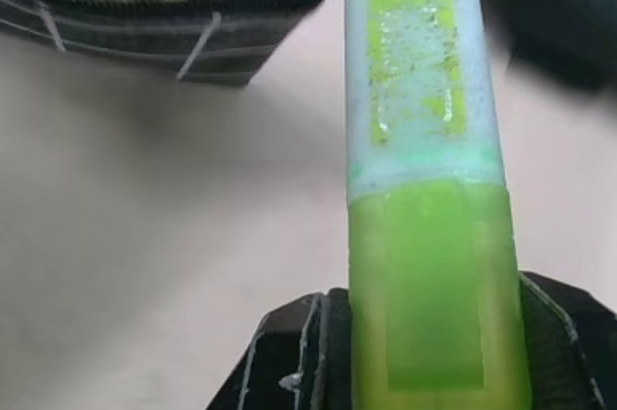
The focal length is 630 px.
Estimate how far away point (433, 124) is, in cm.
9.9
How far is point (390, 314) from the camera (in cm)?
8.7
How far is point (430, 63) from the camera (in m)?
0.10
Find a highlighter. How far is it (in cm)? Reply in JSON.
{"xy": [428, 255], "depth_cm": 8.9}
